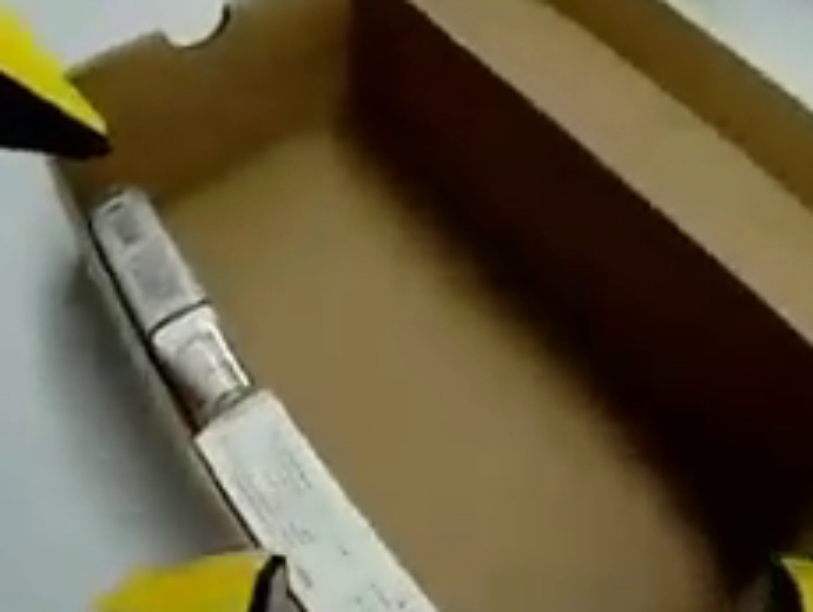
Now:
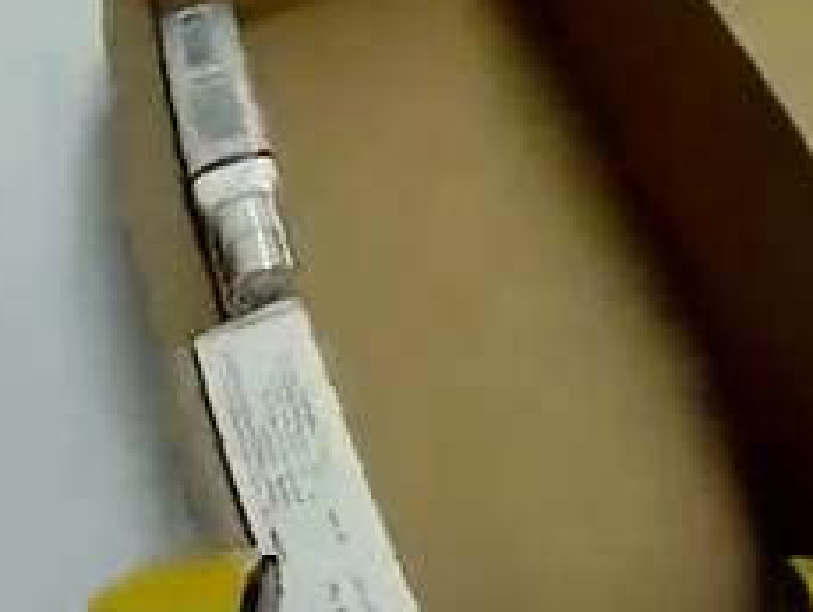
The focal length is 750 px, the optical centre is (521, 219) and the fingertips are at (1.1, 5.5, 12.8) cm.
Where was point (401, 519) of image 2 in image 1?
[398, 537]
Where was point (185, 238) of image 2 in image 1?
[157, 381]
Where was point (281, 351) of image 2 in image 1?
[269, 433]
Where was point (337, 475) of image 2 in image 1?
[337, 516]
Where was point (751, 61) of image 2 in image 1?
[576, 139]
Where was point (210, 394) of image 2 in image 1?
[217, 474]
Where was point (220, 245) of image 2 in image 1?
[186, 382]
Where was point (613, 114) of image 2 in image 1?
[476, 209]
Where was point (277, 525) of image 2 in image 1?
[297, 560]
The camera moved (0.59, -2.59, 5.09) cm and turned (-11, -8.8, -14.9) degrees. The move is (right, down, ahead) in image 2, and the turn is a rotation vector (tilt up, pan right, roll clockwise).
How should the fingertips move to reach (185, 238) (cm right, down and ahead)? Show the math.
Same point in image 1: (157, 381)
Lens distortion: too large to triangulate
Depth by eye ≈ 19.5 cm
Right of the camera ≈ -9.4 cm
Down from the camera ≈ 0.5 cm
From the fingertips = (right, down, depth) − fingertips = (-9.4, 0.5, 19.5) − (1.1, 5.5, 12.8) = (-10.5, -5.0, 6.7) cm
If I closed now, would that point be between the fingertips? no
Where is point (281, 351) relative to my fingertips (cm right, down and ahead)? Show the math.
Same point in image 1: (269, 433)
Lens distortion: large, but it has little effect on this depth
Without the rotation = (269, 433) rotated by (11, 8.8, 14.9) degrees = (371, 227)
Disparity in y = 227 − 351 = -124 px
Pixels from centre = 227 − 219 = 8 px
Depth = (focal length × move down − pixels from centre × move ahead) ÷ disparity = (750 × (-2.59) − 8 × 5.09) ÷ (-124) = (-1942.5 − 40.72) ÷ (-124) = -1983.22 ÷ (-124) = 16.0 cm
Right of the camera ≈ -5.4 cm
Down from the camera ≈ 3.0 cm
From the fingertips = (right, down, depth) − fingertips = (-5.4, 3.0, 16.0) − (1.1, 5.5, 12.8) = (-6.5, -2.5, 3.2) cm
If I closed now, would that point be between the fingertips? no
